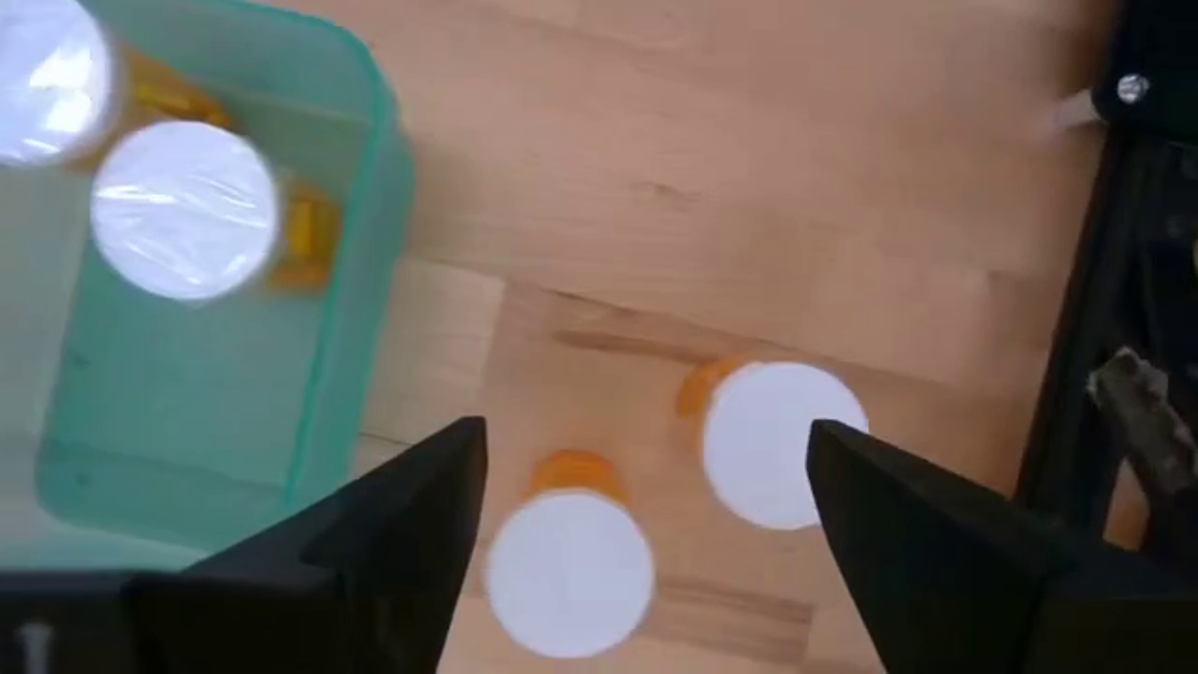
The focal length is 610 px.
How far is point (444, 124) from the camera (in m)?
0.220
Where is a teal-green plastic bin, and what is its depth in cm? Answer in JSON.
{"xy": [180, 409], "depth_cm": 22.0}
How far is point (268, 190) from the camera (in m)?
0.151
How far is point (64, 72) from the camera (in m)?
0.148
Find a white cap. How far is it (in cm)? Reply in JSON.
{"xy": [571, 558], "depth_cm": 16.0}
